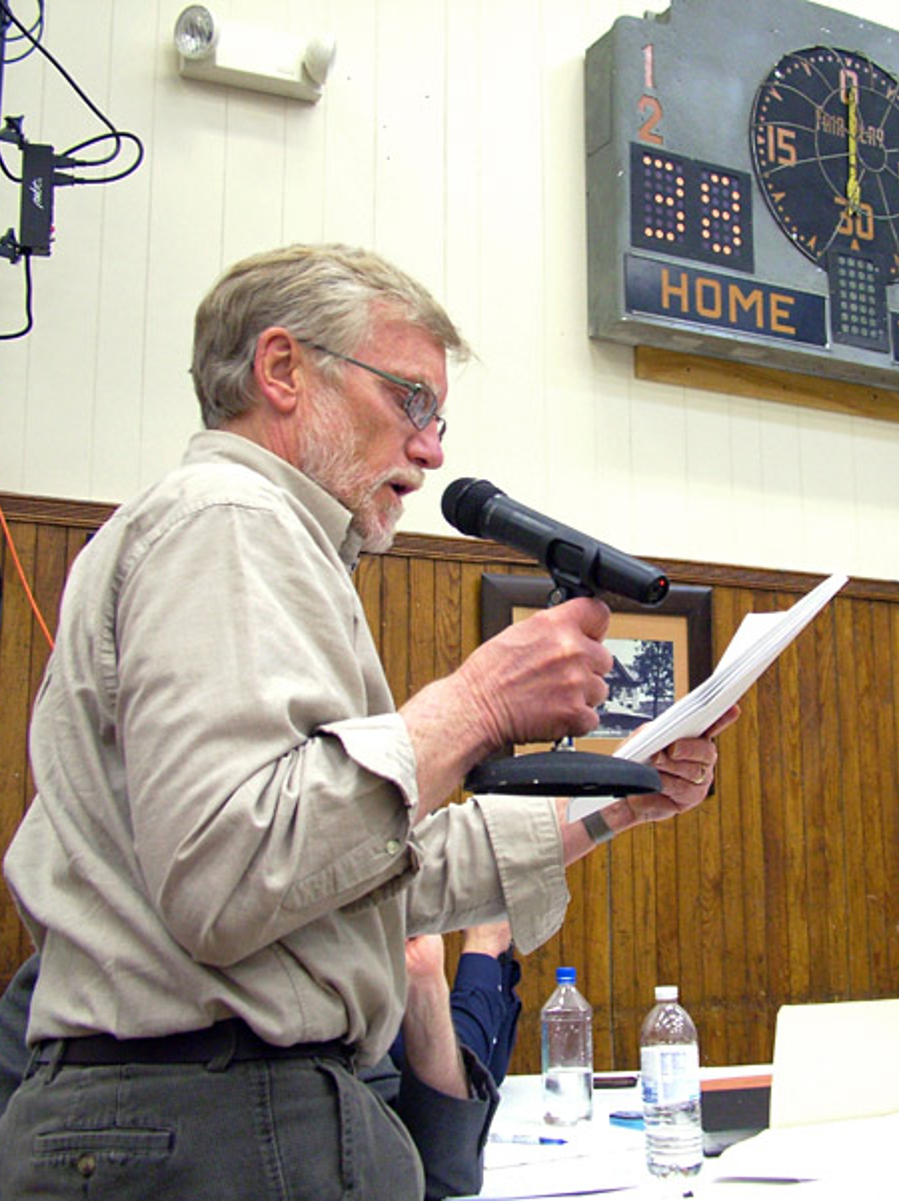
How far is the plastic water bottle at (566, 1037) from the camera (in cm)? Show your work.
Opposite edges: (565, 966), (568, 1127)
Actual size ~ 36.2 cm
Apparent size = sqrt((568 - 565)**2 + (1127 - 966)**2) = 161 px
Focal length ~ 1420 px
Depth = focal length * actual size / apparent size = 1420 * 36.2 / 161 = 319.3 cm
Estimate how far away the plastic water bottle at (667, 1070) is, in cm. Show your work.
Opposite edges: (666, 984), (673, 1178)
Actual size ~ 25.8 cm
Apparent size = sqrt((673 - 666)**2 + (1178 - 984)**2) = 194 px
Depth = focal length * actual size / apparent size = 1420 * 25.8 / 194 = 188.8 cm
